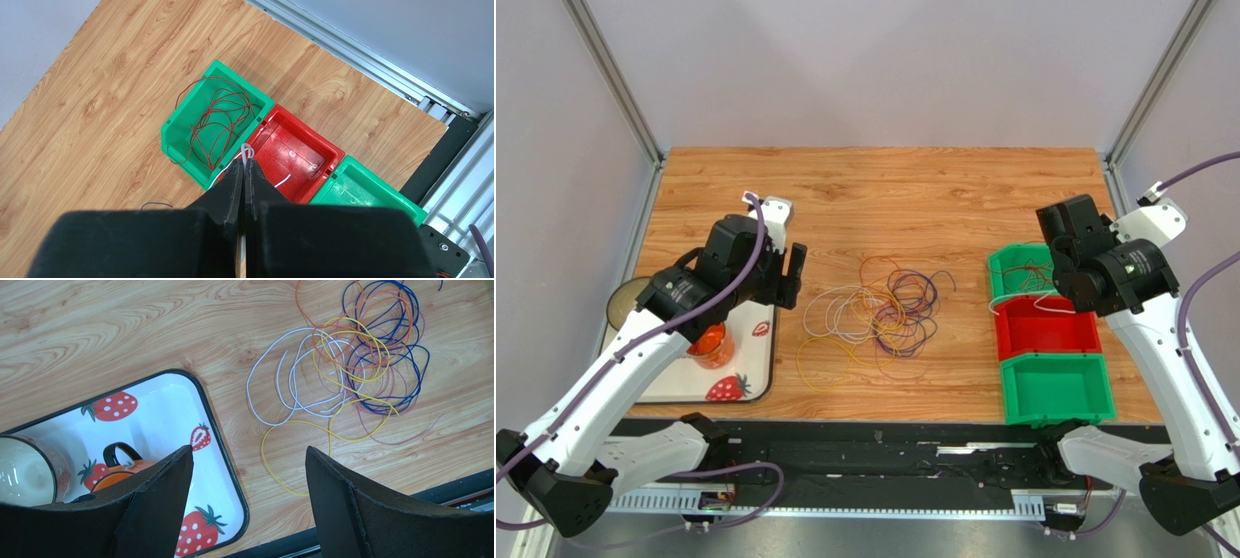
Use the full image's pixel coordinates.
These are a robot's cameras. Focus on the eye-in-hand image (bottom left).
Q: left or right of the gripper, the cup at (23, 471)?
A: Confirmed: left.
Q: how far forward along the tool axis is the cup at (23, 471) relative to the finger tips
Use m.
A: That'd be 0.089 metres.
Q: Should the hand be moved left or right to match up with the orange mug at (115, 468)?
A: Left for the orange mug at (115, 468).
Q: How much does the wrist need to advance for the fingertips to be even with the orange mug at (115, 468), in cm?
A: Approximately 6.5 centimetres.
